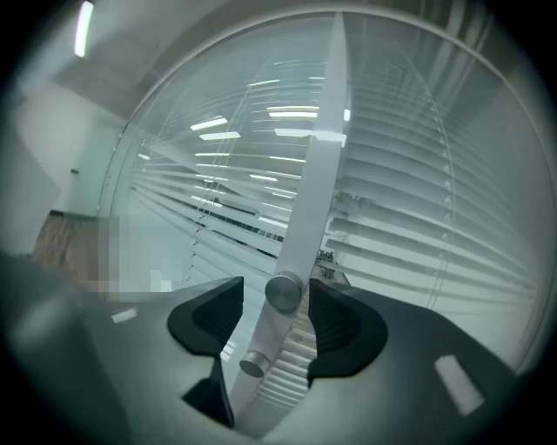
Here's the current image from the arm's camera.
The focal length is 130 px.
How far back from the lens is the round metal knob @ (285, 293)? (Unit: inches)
~4.3 inches
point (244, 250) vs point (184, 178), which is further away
point (184, 178)
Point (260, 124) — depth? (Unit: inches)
~6.8 inches
